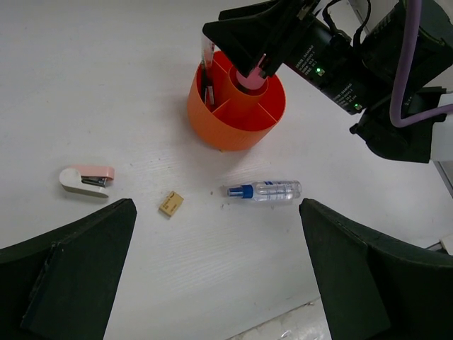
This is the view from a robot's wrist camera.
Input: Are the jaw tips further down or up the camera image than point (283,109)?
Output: Down
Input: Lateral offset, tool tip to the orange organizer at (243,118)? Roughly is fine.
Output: Right: 3 centimetres
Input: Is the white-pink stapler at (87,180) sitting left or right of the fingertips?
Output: Left
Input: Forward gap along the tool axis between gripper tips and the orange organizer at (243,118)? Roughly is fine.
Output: 26 centimetres
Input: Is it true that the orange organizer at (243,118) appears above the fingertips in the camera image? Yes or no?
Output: Yes
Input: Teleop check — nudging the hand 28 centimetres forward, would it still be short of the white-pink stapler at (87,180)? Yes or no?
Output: No
